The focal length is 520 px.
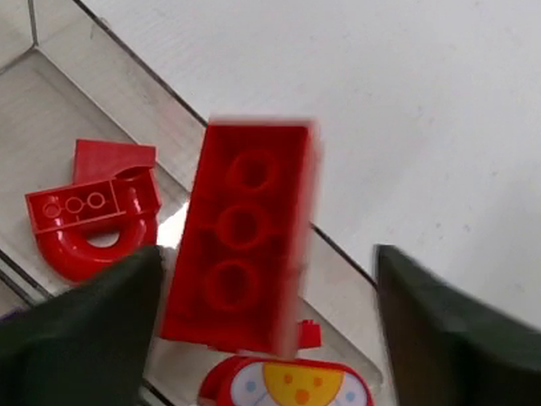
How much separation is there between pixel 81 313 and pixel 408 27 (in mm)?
279

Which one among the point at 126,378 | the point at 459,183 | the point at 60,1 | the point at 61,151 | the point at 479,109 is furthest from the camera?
the point at 479,109

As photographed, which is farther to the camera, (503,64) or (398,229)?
(503,64)

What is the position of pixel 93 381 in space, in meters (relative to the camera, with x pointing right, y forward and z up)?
(-0.034, 0.101, -0.034)

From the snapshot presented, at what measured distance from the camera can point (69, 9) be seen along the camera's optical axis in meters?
0.19

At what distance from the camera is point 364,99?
0.29 m

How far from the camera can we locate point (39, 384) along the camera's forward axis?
0.08m

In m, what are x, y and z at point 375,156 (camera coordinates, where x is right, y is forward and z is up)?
(0.056, 0.277, 0.025)

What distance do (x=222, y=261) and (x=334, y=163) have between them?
14.7 centimetres

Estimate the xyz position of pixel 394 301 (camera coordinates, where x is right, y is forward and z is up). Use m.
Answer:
(0.030, 0.125, -0.024)

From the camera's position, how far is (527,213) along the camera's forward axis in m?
0.30

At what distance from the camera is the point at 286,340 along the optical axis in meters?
0.13

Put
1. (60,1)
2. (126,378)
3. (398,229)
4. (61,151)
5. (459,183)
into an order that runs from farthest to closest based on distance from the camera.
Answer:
1. (459,183)
2. (398,229)
3. (61,151)
4. (60,1)
5. (126,378)

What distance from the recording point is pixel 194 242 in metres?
0.14

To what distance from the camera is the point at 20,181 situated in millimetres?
212

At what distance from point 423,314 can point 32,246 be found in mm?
164

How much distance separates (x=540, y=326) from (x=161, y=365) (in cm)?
20.7

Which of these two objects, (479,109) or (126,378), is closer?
(126,378)

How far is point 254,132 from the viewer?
140 mm

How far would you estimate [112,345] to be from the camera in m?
0.11

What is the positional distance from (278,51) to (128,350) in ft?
0.64

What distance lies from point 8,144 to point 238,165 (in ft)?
0.41

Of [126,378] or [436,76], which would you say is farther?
[436,76]
